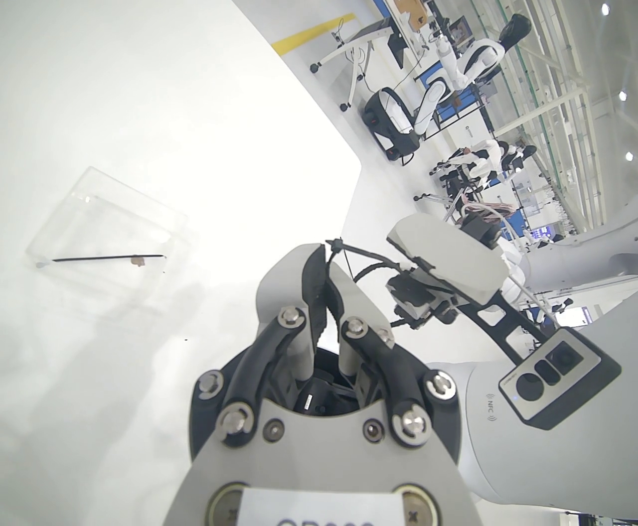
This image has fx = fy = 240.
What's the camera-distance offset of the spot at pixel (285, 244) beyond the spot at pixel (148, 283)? 0.15 m
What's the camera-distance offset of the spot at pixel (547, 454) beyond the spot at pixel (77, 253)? 0.06 m
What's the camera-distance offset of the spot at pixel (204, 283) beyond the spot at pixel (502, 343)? 0.08 m
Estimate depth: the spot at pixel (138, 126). 0.28 m
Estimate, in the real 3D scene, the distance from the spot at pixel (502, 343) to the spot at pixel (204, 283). 0.31 m
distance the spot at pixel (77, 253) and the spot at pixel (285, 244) 0.25 m
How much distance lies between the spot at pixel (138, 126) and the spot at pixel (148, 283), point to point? 0.19 m
